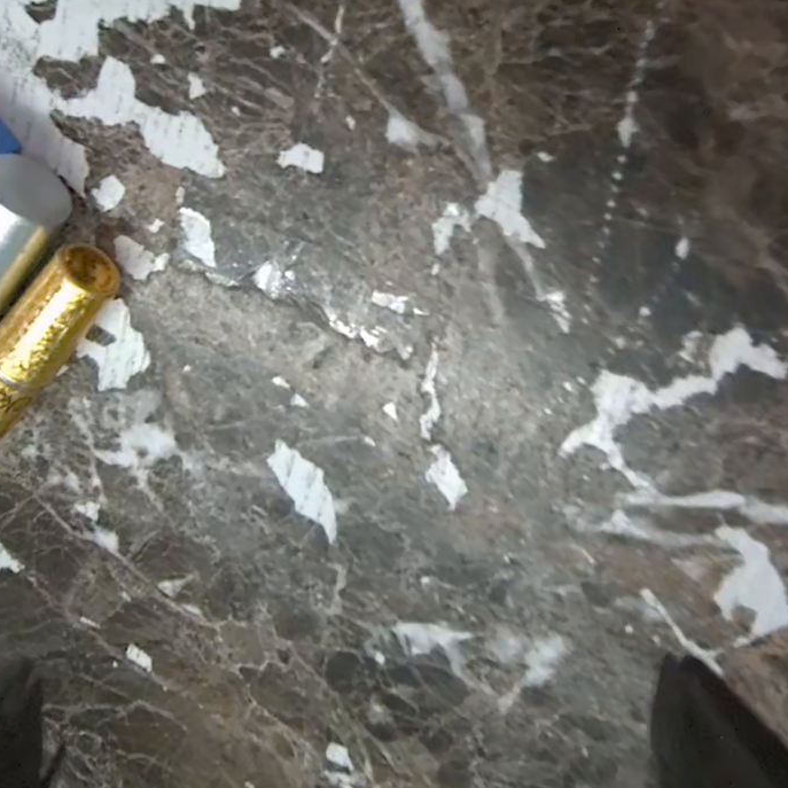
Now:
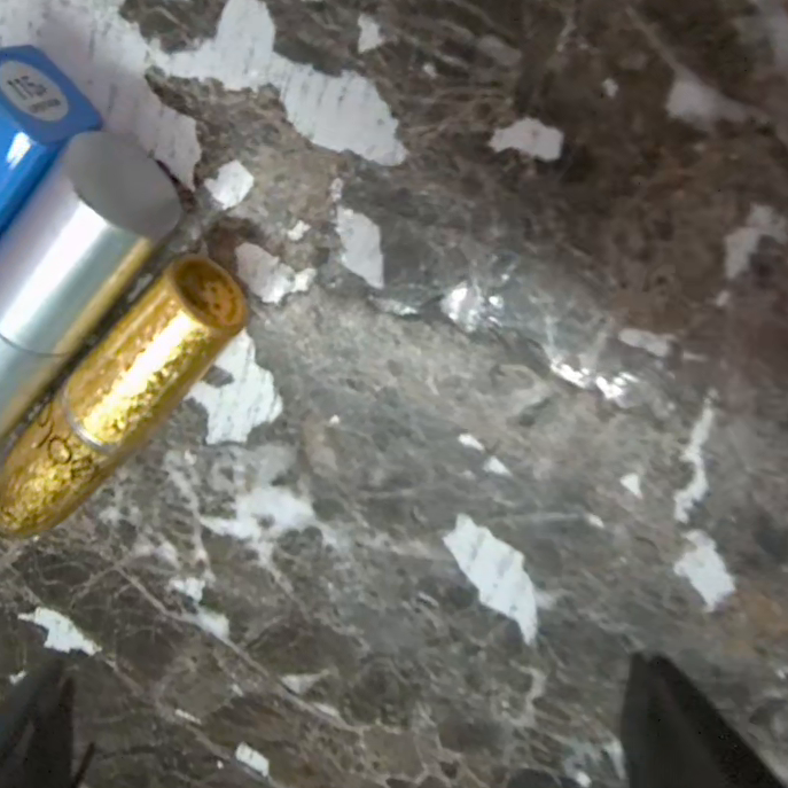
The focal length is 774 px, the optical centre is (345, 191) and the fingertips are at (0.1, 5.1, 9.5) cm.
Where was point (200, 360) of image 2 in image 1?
[83, 317]
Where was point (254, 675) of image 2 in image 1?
[137, 582]
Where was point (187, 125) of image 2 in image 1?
[79, 150]
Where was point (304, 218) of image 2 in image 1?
[159, 216]
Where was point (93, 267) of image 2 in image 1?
[7, 248]
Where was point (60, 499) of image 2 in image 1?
out of view
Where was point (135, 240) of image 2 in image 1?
[36, 228]
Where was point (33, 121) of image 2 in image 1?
out of view
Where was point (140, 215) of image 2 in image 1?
[44, 213]
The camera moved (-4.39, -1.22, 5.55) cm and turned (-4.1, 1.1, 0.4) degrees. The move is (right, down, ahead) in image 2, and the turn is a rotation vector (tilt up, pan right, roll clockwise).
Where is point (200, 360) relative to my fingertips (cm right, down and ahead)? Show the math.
In image 1: (83, 317)
Lens distortion: small
Corrected for the turn = (83, 317) rotated by (4.1, -1.1, -0.4) degrees = (69, 263)
Shift in x = 69 - 200 = -131 px
Pixels from centre = 69 - 345 = -276 px
Depth = (focal length × move right - pixels from centre × move ahead) / shift = (774 × (-4.39) - (-276) × 5.55) / (-131) = (-3397.86 - (-1531.8)) / (-131) = -1866.06 / (-131) = 14.2 cm
Right of the camera ≈ -2.7 cm
Down from the camera ≈ 2.9 cm
Offset = (right, down, depth) - fingertips = (-2.7, 2.9, 14.2) - (0.1, 5.1, 9.5) = (-2.8, -2.2, 4.7) cm
If I closed now, would that point be between the fingertips? no
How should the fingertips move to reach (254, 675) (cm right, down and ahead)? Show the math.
In image 1: (137, 582)
Lens distortion: small
Corrected for the turn = (137, 582) rotated by (4.1, -1.1, -0.4) degrees = (131, 518)
Shift in y = 518 - 675 = -157 px
Pixels from centre = 518 - 191 = 327 px
Depth = (focal length × move down - pixels from centre × move ahead) / shift = (774 × (-1.22) - 327 × 5.55) / (-157) = (-944.28 - 1814.85) / (-157) = -2759.13 / (-157) = 17.6 cm
Right of the camera ≈ -2.1 cm
Down from the camera ≈ 10.3 cm
Offset = (right, down, depth) - fingertips = (-2.1, 10.3, 17.6) - (0.1, 5.1, 9.5) = (-2.2, 5.2, 8.1) cm
If I closed now, would that point be between the fingertips? no
